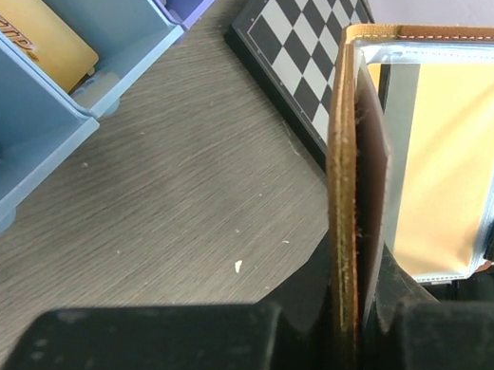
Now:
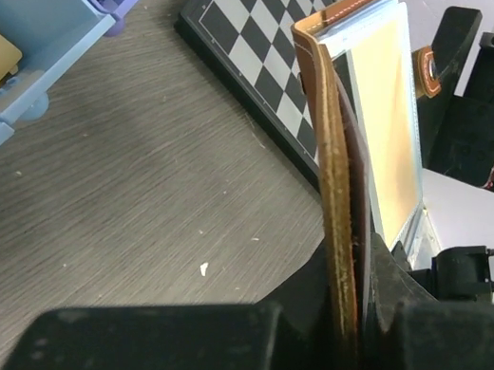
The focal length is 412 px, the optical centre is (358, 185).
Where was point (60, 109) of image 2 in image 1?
[123, 108]
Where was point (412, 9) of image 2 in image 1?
hidden
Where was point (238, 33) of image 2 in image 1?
[282, 45]
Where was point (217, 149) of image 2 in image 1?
[255, 153]
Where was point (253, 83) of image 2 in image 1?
[292, 93]
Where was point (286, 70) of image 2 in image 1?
[323, 82]
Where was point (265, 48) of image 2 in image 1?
[305, 61]
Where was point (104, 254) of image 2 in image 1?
[152, 244]
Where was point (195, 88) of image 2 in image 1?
[239, 95]
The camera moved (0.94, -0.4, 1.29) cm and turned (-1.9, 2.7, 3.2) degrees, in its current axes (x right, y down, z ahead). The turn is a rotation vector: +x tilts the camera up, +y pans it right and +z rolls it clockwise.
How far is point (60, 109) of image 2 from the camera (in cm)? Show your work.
In image 1: (123, 108)
Lens distortion: small
With the camera's turn undone = (123, 108) rotated by (1.9, -2.7, -3.2) degrees = (90, 106)
Parallax in x = 90 - 60 = 30 px
Pixels from centre = 90 - 358 = -268 px
Depth = (focal length * move right - pixels from centre * move ahead) / parallax = (412 * 0.94 - (-268) * 1.29) / 30 = (387.28 - (-345.72)) / 30 = 733 / 30 = 24.4 cm
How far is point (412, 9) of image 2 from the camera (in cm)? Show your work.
In image 1: hidden, so can't triangulate
Depth by eye: about 68.5 cm
